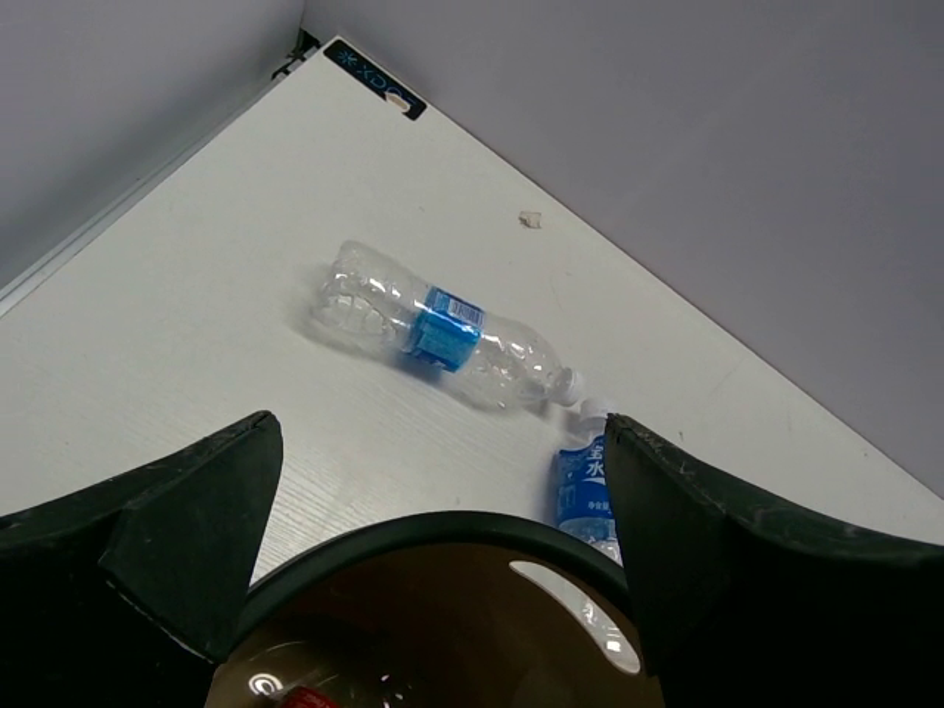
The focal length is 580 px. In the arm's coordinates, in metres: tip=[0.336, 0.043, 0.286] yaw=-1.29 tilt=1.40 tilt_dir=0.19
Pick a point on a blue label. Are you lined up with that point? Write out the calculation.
Blue label: pixel (447, 328)
Where the gripper would land if lowered vertically: (254, 569)
Offset right in the image ~ 0.100 m
Offset up in the image ~ 0.171 m
Image right, in the arm's axes = (cos(yaw), sin(yaw)) = (cos(-1.29), sin(-1.29)) = (0.277, -0.961)
Image up, in the arm's axes = (-sin(yaw), cos(yaw)) = (0.961, 0.277)
Move = offset right * image right + offset up * image up = 0.100 * (0.277, -0.961) + 0.171 * (0.961, 0.277) = (0.192, -0.049) m
Goal = tip + move = (0.336, 0.043) + (0.192, -0.049) = (0.528, -0.006) m
Length of the move = sqrt(0.192**2 + (-0.049)**2) = 0.198 m
Lined up (within 0.02 m)? 0.198 >= 0.02, so no
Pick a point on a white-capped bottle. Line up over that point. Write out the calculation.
White-capped bottle: pixel (375, 306)
Where the gripper would land if lowered vertically: (254, 569)
Offset right in the image ~ 0.050 m
Offset up in the image ~ 0.188 m
Image right, in the arm's axes = (cos(yaw), sin(yaw)) = (cos(-1.29), sin(-1.29)) = (0.277, -0.961)
Image up, in the arm's axes = (-sin(yaw), cos(yaw)) = (0.961, 0.277)
Move = offset right * image right + offset up * image up = 0.050 * (0.277, -0.961) + 0.188 * (0.961, 0.277) = (0.195, 0.004) m
Goal = tip + move = (0.336, 0.043) + (0.195, 0.004) = (0.531, 0.047) m
Length of the move = sqrt(0.195**2 + 0.004**2) = 0.195 m
Lined up to begin with (within 0.02 m)? 0.195 >= 0.02, so no
